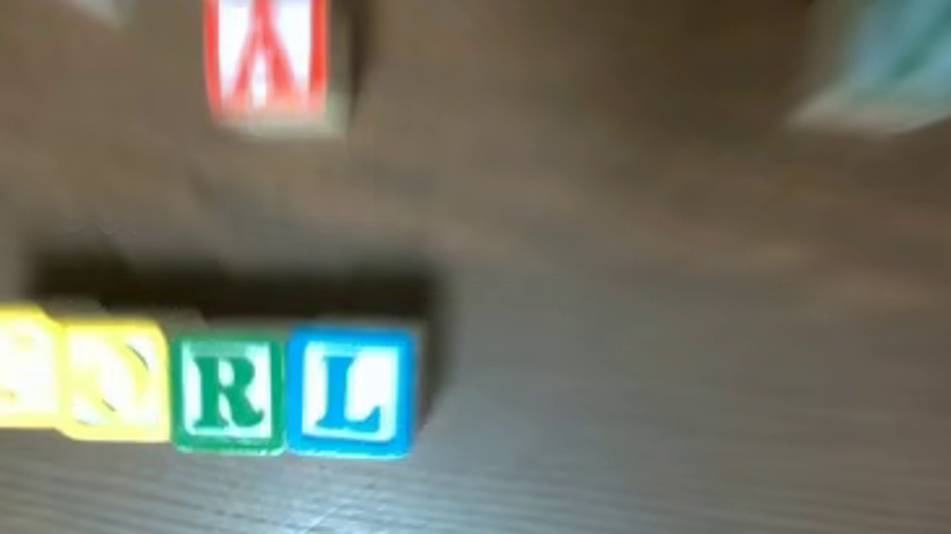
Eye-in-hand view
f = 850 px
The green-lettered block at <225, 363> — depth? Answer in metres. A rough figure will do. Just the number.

0.22

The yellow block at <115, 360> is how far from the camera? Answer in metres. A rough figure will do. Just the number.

0.22

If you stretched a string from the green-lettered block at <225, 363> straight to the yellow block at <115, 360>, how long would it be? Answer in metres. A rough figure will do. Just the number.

0.03

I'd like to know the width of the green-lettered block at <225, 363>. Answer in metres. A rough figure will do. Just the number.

0.03

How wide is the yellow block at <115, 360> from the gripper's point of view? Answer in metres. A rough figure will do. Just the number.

0.03

